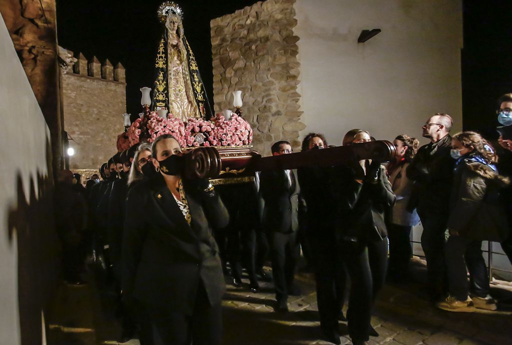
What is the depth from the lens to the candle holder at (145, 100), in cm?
443.4
